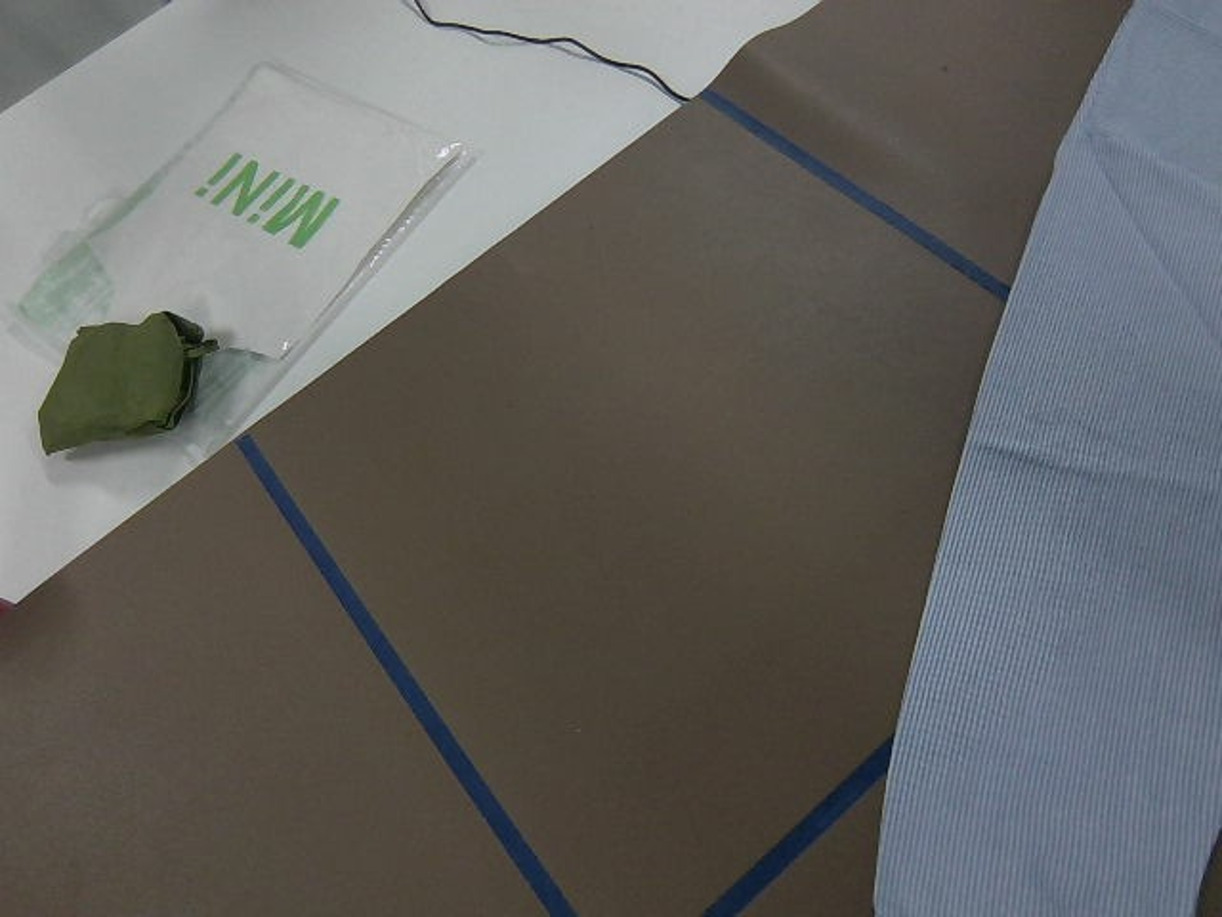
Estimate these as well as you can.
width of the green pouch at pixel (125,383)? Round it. Best guess: 13 centimeters.
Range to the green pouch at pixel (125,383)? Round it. Approximately 71 centimeters.
